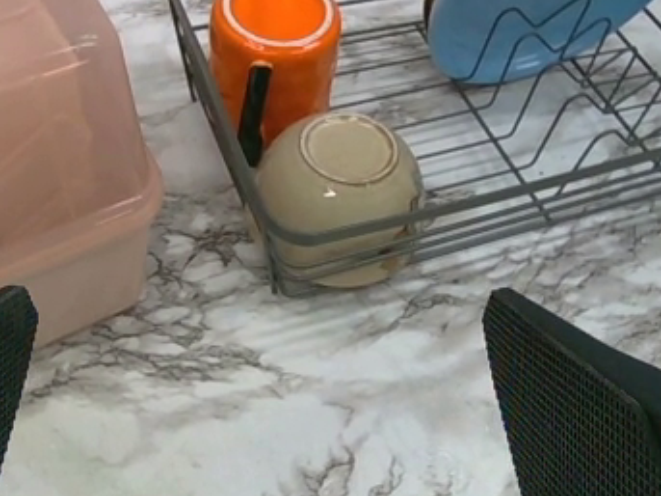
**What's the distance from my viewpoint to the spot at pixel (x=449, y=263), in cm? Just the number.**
50.9

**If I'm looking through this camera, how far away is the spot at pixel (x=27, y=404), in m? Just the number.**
0.415

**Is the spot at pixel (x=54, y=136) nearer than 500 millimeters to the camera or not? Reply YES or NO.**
YES.

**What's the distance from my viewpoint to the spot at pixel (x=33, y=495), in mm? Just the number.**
390

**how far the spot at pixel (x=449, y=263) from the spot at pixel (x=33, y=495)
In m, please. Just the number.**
0.288

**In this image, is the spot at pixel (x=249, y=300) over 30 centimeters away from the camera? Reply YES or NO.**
YES.

